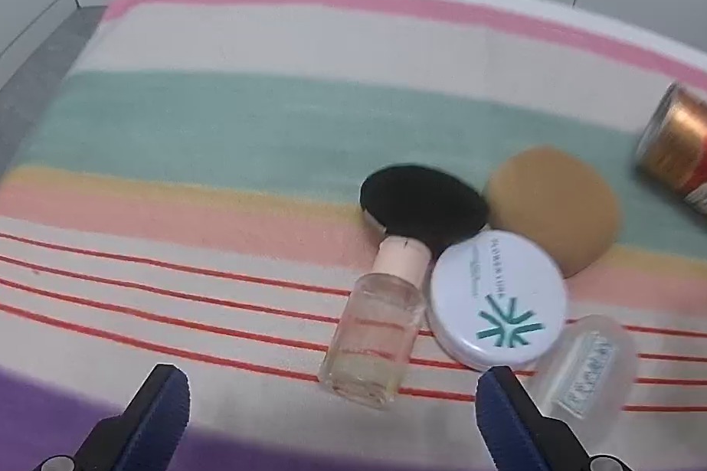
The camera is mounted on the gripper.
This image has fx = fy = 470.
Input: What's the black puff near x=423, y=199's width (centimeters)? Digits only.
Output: 5.1
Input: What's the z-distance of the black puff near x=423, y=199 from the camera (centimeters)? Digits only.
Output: 19.5
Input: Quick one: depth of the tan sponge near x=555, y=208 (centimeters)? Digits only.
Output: 19.3
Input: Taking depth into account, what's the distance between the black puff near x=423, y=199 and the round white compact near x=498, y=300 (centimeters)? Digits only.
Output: 5.3
